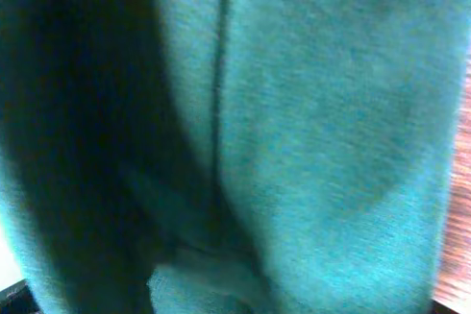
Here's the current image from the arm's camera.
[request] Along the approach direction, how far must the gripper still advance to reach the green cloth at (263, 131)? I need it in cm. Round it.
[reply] 2 cm
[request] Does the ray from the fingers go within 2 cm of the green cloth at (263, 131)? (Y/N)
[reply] N
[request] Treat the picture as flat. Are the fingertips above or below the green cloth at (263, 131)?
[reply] below
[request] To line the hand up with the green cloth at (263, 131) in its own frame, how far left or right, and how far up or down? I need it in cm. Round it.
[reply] right 1 cm; up 4 cm
